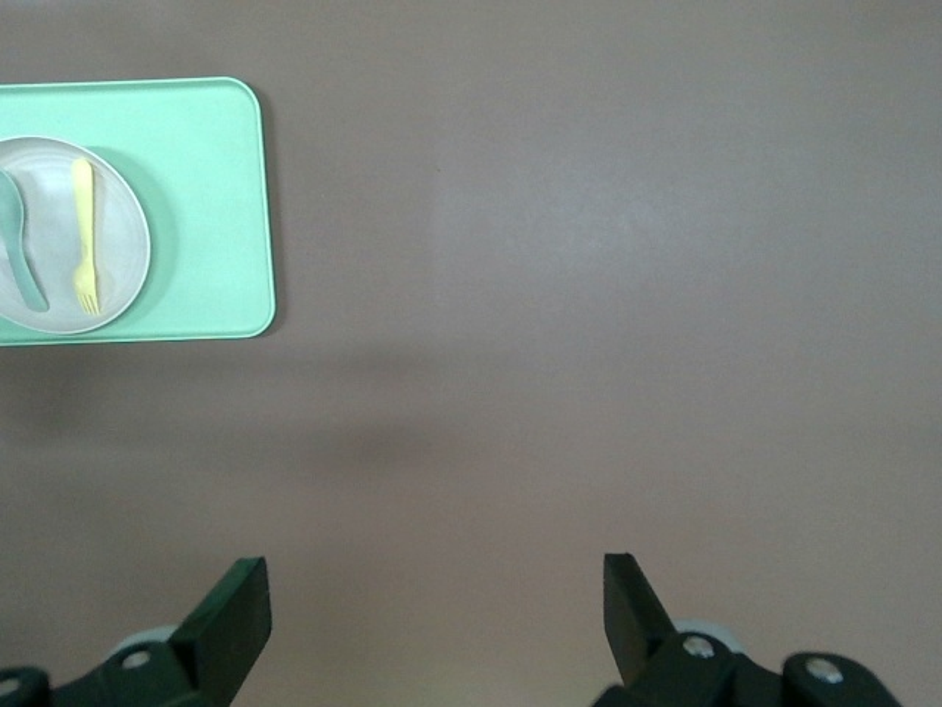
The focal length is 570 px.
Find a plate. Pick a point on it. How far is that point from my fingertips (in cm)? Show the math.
Where the fingertips would meet: pixel (437, 563), depth ≈ 16.4 cm
Plate: pixel (124, 237), depth ≈ 60.0 cm
Ahead = object depth - fingertip depth = 60.0 - 16.4 = 43.6 cm
Right of the fingertips ≈ -36.1 cm
Down from the fingertips ≈ -18.5 cm
Straight-line distance = √(ahead² + right² + down²) = √(43.6² + (-36.1)² + (-18.5)²) = 59.6 cm
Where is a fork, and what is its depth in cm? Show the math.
Location: (84, 237)
Edge pixels: (82, 158), (87, 312)
Size in pixels = √((87 - 82)² + (312 - 158)²) = 154 px
Physical size ≈ 16.1 cm
Distance = focal length · physical size / size in pixels = 570 · 16.1 / 154 = 59.6 cm
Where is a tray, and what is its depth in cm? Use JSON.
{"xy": [208, 190], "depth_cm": 59.4}
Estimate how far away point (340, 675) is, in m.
0.68
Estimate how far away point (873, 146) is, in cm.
57.6
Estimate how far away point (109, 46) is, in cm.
57.7
